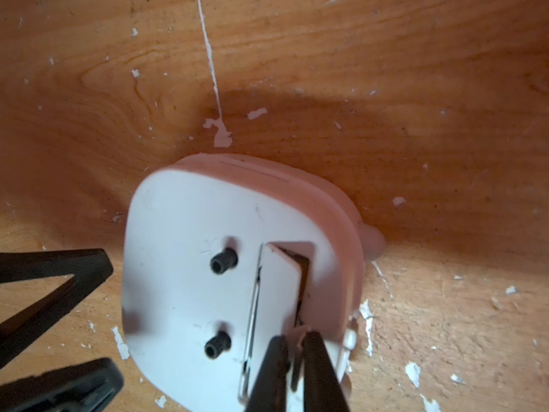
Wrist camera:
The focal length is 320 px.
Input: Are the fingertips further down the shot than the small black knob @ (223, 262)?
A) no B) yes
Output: B
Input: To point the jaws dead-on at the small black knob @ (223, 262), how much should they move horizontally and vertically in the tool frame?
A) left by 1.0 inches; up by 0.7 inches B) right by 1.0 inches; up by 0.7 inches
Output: A
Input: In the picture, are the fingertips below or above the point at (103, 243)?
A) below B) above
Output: A
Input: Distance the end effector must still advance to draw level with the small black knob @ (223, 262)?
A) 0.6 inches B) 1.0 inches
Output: A
